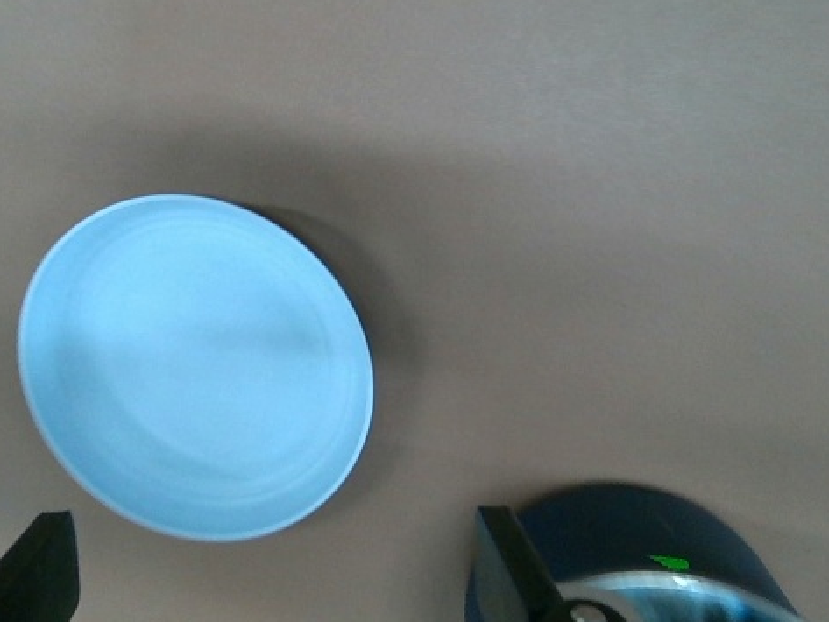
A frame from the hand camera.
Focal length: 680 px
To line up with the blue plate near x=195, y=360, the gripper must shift left.
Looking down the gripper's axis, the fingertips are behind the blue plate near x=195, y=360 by 0.22 meters.
